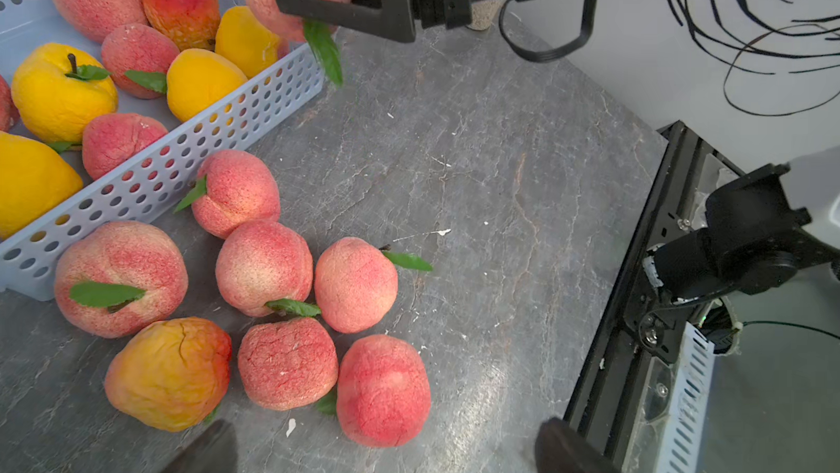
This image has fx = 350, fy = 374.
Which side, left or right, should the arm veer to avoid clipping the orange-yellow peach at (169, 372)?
right

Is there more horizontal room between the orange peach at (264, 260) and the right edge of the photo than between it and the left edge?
yes

